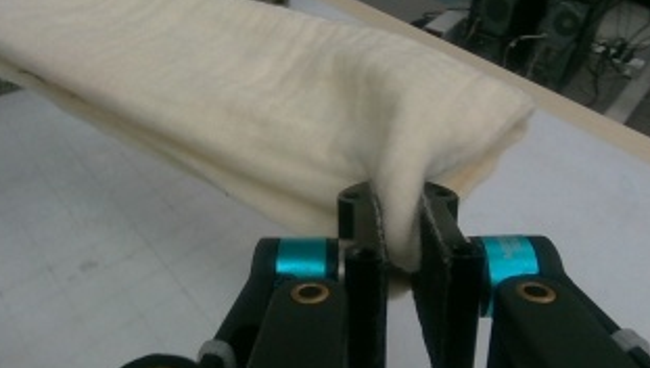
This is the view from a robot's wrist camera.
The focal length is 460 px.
The segment joining the surface at x=523, y=220 and the surface at x=38, y=337 has a length of 27.5 cm.
Looking through the camera, the surface at x=161, y=109 is about 11.9 cm away.
In this image, the depth of the surface at x=523, y=220 is roughly 28.2 cm.
distance from the surface at x=161, y=109 to the surface at x=57, y=205 is roughly 20.5 cm
Relative to the camera, the surface at x=57, y=205 sits at a depth of 28.1 cm.
The camera sees the surface at x=617, y=182 at a depth of 31.2 cm.
